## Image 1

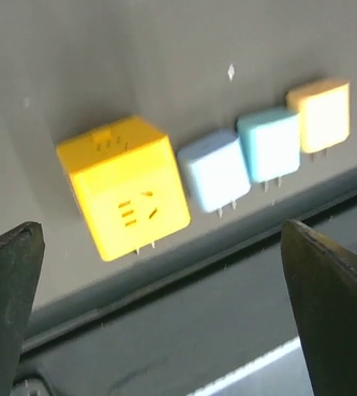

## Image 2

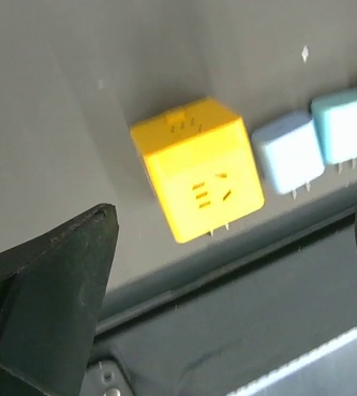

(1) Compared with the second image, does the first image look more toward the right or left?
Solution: Right
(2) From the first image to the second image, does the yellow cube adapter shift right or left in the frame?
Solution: Right
